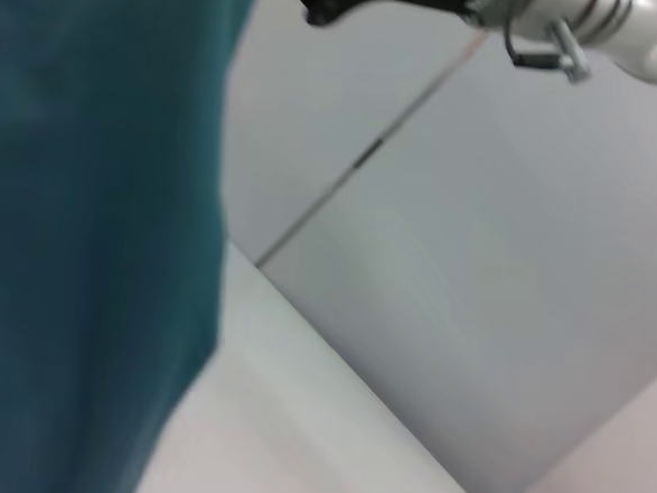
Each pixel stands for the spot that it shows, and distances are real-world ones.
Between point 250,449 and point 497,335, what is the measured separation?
36.6cm

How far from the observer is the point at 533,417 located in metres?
0.725

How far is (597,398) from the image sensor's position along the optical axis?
28.02 inches

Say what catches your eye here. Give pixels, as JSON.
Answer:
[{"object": "shirt", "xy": [87, 236]}]

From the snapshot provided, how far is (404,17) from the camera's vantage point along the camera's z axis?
73.0 cm

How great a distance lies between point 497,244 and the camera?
2.364ft

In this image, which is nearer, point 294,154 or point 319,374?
point 319,374

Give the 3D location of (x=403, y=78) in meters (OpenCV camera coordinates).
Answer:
(0.080, -0.179, 0.733)

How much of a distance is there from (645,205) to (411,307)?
0.840 ft

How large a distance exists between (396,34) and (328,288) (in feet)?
0.932

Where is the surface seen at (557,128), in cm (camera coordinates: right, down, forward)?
(23.4, -12.1, 70.3)

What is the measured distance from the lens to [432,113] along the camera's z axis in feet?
2.390

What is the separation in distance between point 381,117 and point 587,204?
231mm

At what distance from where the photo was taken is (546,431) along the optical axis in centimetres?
72.3

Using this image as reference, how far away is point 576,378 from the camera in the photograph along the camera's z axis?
71.4 centimetres

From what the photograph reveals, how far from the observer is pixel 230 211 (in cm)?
78.1
